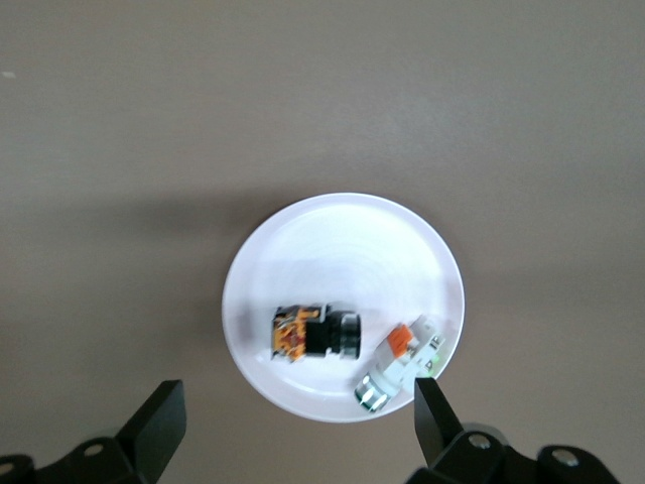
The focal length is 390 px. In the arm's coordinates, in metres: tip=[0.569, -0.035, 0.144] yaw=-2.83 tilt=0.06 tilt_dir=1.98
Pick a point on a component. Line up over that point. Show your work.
Component: pixel (305, 330)
Where the gripper would land: (308, 285)
Gap right in the image ≈ -0.002 m
Gap up in the image ≈ -0.027 m
Image right, in the arm's axes = (cos(yaw), sin(yaw)) = (cos(-2.83), sin(-2.83)) = (-0.952, -0.307)
Image up, in the arm's axes = (-sin(yaw), cos(yaw)) = (0.307, -0.952)
Move = gap right · image right + gap up · image up = -0.002 · (-0.952, -0.307) + (-0.027) · (0.307, -0.952) = (-0.006, 0.026) m
New position = tip + move = (0.569, -0.035) + (-0.006, 0.026) = (0.563, -0.009) m
Distance to move = √((-0.006)² + 0.026²) = 0.027 m
Lined up already (within 0.02 m)? 0.027 ≥ 0.02, so no
